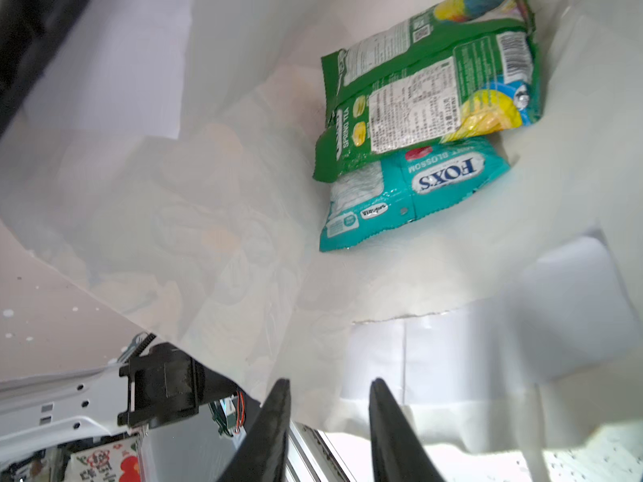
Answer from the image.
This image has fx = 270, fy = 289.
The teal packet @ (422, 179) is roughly 47 millimetres across.
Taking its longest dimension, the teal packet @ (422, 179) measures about 122 millimetres.
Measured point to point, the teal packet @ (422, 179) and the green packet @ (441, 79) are 60 millimetres apart.
